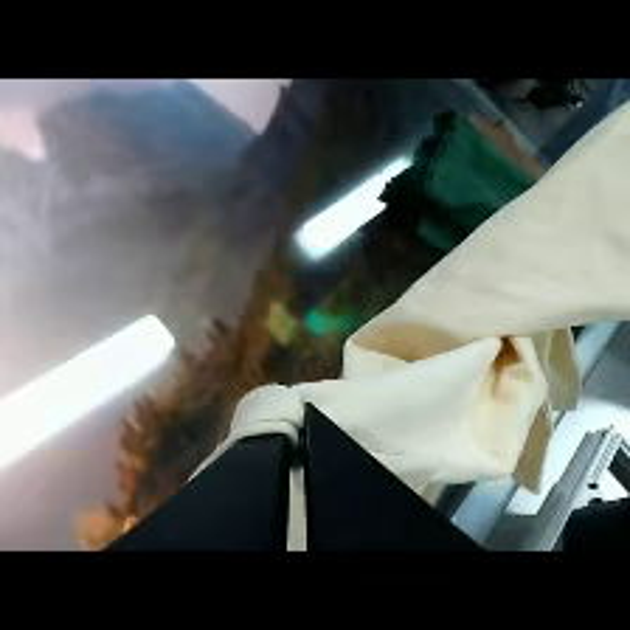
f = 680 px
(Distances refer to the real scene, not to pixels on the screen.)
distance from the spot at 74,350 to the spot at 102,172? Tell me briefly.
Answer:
Around 19.0 cm, point to point.
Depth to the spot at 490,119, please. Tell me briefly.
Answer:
That's 99.5 cm.
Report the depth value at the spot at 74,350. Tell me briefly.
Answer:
Its depth is about 54.7 cm.
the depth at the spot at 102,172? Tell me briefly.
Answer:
Depth: 64.1 cm.
